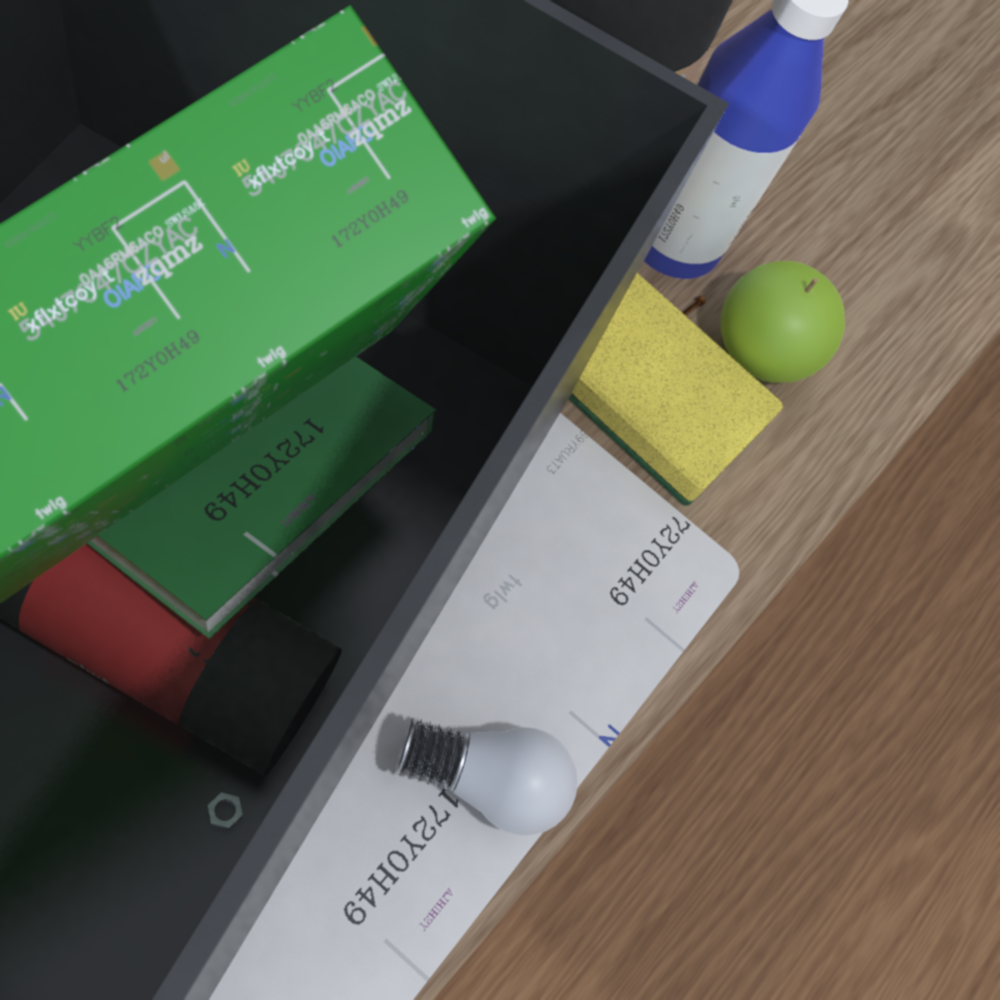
depth reading for the nut at (219, 800): 0.483 m
distance camera to the bulb at (496, 772): 0.482 m
range the bulb at (496, 772) to the bottle at (749, 131): 0.319 m
